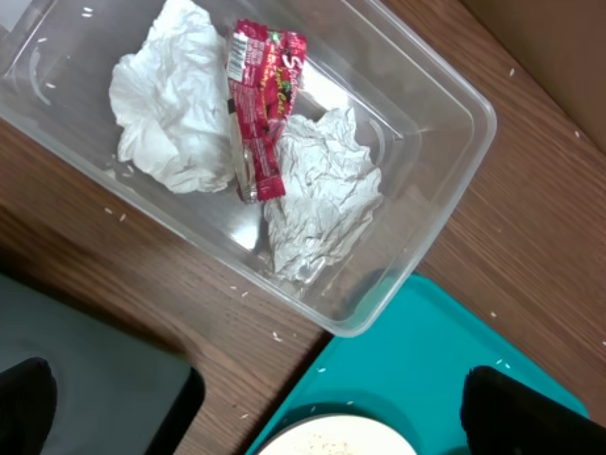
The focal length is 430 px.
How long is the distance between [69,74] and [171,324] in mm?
214

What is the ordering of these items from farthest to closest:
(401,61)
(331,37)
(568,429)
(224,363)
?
1. (224,363)
2. (331,37)
3. (401,61)
4. (568,429)

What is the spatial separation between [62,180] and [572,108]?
470 millimetres

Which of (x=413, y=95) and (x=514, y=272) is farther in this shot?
(x=514, y=272)

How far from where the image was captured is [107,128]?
0.321 metres

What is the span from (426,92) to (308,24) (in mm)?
110

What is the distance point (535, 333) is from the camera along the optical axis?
0.460 meters

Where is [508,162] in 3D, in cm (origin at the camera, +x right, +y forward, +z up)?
(19.7, 43.3, 6.3)

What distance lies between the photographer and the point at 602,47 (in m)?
0.361

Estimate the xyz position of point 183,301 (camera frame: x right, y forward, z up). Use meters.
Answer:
(-0.101, 0.352, -0.063)

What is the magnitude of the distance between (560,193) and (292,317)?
0.300 meters

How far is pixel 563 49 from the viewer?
0.385m

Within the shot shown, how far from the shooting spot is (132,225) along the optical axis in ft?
1.099

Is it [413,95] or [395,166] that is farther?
[395,166]

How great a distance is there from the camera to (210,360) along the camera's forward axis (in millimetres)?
363

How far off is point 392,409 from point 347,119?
10.78 inches

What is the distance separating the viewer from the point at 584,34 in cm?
36.2

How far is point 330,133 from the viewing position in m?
0.355

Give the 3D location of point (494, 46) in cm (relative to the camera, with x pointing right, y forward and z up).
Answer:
(17.9, 41.9, 17.0)

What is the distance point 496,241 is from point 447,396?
160 millimetres

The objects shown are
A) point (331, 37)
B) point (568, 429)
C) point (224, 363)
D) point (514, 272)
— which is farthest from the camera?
point (514, 272)

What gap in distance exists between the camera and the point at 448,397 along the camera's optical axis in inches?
17.01

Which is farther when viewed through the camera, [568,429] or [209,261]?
[209,261]
